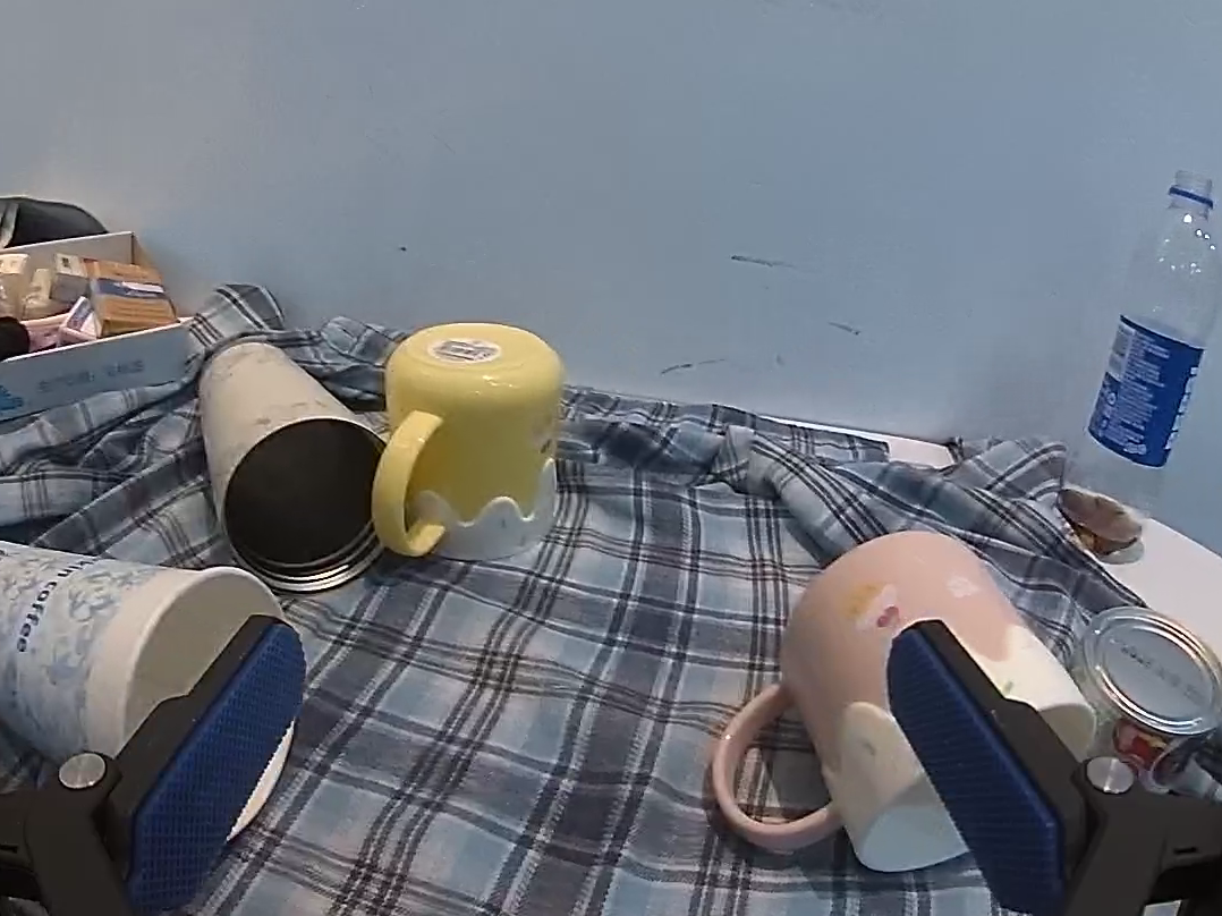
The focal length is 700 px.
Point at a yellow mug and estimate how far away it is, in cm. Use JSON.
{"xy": [464, 485], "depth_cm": 30.4}
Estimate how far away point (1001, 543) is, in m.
0.326
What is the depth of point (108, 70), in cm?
46.6
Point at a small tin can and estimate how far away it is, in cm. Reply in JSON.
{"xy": [1156, 690], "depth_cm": 15.6}
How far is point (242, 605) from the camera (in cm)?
18.7
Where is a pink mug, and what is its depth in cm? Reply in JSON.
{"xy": [891, 583], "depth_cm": 19.8}
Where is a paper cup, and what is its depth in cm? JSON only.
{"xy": [67, 649], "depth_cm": 14.1}
